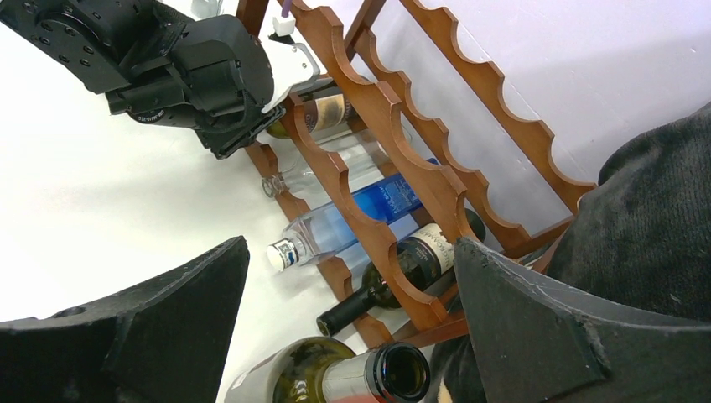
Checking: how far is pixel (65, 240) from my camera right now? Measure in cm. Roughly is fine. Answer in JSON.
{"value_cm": 38}
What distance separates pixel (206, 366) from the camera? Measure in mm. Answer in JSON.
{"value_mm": 107}
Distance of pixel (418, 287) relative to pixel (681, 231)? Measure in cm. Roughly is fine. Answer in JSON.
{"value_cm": 31}
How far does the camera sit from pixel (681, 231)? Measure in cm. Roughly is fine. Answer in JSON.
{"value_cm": 19}
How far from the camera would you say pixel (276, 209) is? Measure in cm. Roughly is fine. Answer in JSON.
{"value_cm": 52}
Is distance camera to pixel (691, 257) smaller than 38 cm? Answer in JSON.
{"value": true}
